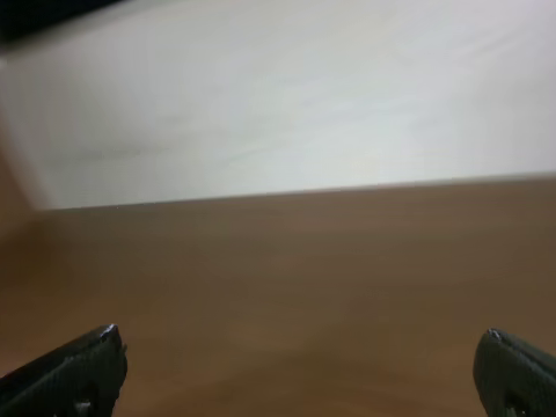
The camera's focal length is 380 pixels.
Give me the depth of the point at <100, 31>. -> The depth is 74.1 cm.
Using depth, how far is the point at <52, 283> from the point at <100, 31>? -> Roughly 47.7 cm in a straight line.
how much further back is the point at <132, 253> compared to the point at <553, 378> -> 60.3 cm farther.
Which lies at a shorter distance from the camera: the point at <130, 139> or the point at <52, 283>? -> Looks like the point at <52, 283>.
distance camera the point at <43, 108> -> Roughly 91.3 cm from the viewpoint.
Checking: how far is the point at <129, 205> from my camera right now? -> Estimated at 94.0 cm.
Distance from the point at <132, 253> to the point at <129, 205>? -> Looks like 30.6 cm.
